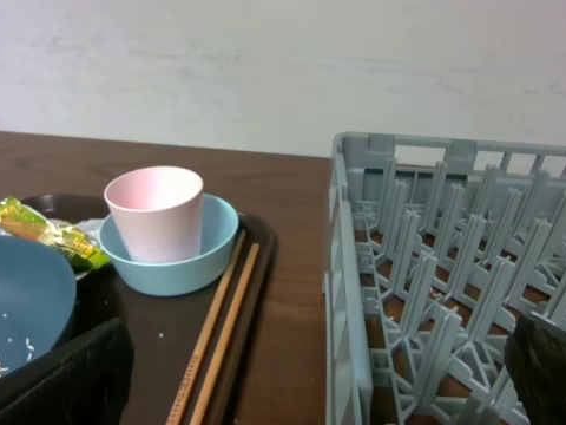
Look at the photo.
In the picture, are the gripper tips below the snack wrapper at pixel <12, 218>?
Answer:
Yes.
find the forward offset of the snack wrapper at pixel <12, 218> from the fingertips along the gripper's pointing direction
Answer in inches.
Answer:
9.1 inches.
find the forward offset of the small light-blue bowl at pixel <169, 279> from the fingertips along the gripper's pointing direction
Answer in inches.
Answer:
7.4 inches.
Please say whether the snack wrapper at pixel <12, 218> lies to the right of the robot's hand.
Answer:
No
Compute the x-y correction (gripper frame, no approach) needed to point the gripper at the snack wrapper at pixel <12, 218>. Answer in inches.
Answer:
It's 10.6 inches left and 3.0 inches down in the gripper's frame.
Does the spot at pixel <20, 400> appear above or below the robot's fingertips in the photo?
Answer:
In the photo, the spot at pixel <20, 400> is below the robot's fingertips.
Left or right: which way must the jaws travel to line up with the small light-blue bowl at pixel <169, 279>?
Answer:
I'm going with left.
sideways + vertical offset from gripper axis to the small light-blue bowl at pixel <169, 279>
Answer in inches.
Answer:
It's 4.7 inches left and 4.3 inches down.
